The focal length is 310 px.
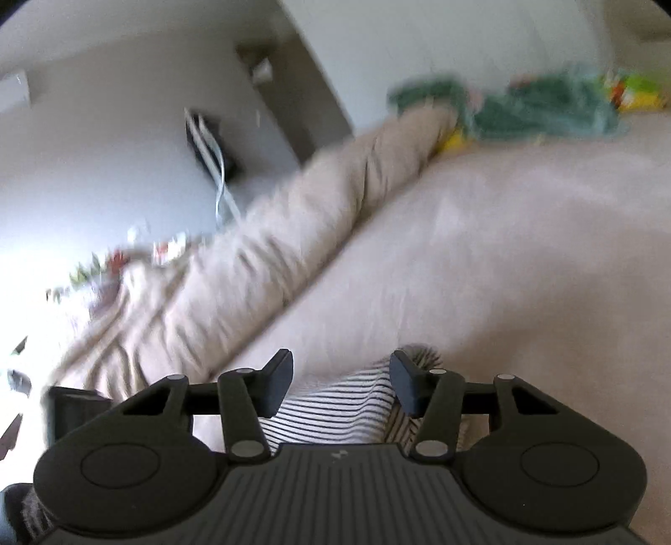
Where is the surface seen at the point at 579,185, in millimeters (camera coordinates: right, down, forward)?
(406, -168, 401)

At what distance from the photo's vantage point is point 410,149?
0.93 metres

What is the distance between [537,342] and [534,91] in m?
0.97

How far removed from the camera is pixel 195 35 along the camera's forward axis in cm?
230.9

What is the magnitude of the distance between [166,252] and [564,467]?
1.91m

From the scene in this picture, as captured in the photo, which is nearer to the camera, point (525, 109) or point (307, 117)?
point (525, 109)

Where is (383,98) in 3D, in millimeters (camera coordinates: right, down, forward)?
(329, -1456, 2136)

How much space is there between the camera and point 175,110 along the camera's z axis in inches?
86.52

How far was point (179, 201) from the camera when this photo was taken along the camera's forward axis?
2.25 m

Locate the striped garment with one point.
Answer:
(335, 406)

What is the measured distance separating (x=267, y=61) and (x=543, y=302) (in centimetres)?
446.8

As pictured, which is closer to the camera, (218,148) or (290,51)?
(218,148)

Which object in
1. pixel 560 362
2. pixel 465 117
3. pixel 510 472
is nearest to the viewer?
pixel 510 472

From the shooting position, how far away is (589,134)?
0.56 m

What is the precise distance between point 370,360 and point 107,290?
0.72m

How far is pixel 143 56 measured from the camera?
6.167ft

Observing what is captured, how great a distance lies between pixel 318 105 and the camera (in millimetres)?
3579

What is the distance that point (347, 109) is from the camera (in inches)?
91.69
